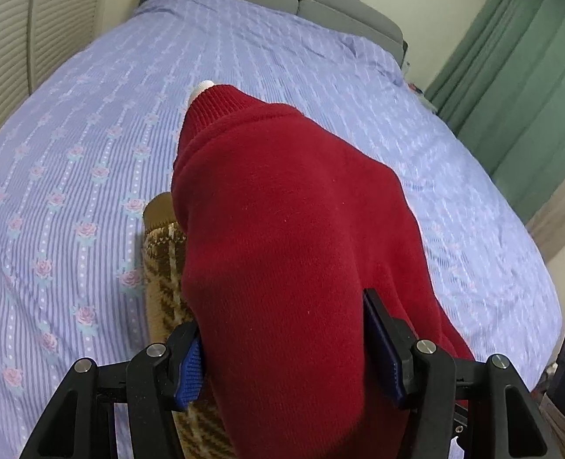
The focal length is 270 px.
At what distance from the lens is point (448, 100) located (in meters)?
1.806

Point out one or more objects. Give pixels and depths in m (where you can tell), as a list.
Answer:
- brown plaid garment (164, 277): 0.183 m
- red sweater (293, 246): 0.095 m
- bed (52, 193)

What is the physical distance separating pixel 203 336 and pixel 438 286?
0.402m

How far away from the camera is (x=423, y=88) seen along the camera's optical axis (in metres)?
2.070

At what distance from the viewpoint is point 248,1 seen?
42.54 inches

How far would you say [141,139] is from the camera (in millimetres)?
328

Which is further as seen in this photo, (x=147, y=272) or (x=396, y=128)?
(x=396, y=128)

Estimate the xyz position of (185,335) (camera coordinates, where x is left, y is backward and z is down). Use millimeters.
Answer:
(37, -92, 40)

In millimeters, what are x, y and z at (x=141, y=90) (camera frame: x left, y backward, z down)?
(261, -401, -256)

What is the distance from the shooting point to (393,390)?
0.069 metres

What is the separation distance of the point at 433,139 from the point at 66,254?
1.035 m

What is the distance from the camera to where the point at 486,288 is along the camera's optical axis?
43.5 centimetres

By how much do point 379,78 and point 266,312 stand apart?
1276 millimetres

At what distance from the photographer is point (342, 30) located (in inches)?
51.89

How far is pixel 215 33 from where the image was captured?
2.452 feet

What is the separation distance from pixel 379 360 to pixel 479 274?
1.726 feet

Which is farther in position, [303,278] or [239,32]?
[239,32]

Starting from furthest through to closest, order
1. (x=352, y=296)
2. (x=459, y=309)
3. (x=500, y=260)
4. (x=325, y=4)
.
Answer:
(x=325, y=4), (x=500, y=260), (x=459, y=309), (x=352, y=296)
